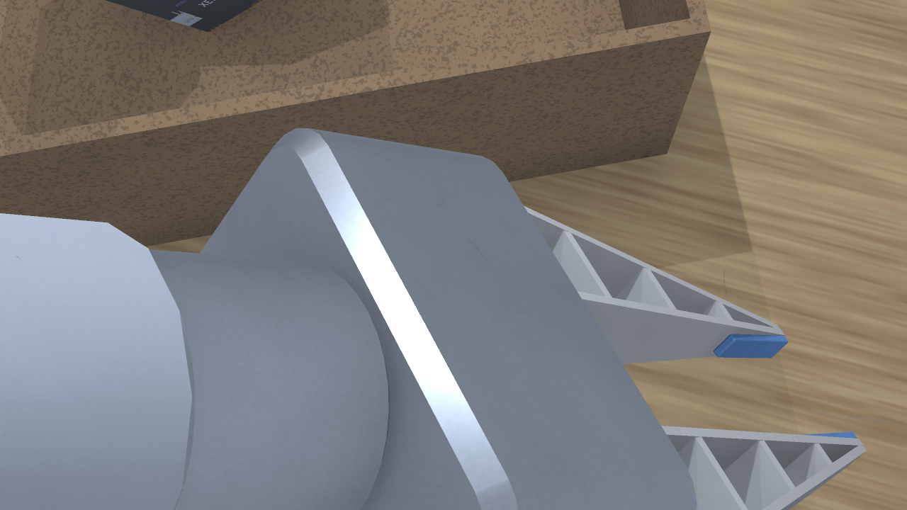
[request] Hey, which is nearer the camera, point (124, 457) or point (587, 97)?
[reply] point (124, 457)
[request] Which of these is closer to the viewer: point (579, 287) or point (905, 126)?
[reply] point (579, 287)
[request] What's the z-distance of point (286, 325) from the camera, in millimeters? Digits only.
[reply] 218
[request] Say whether point (288, 463) sits closer to the lens than point (77, 418) does.
[reply] no
[request] Straight-line distance, point (905, 126) to point (288, 463), in millimeters? Digits only.
[reply] 421
[request] I'm wondering how far point (579, 287) is from point (286, 325). Measure in millimeters. Digits only.
[reply] 116
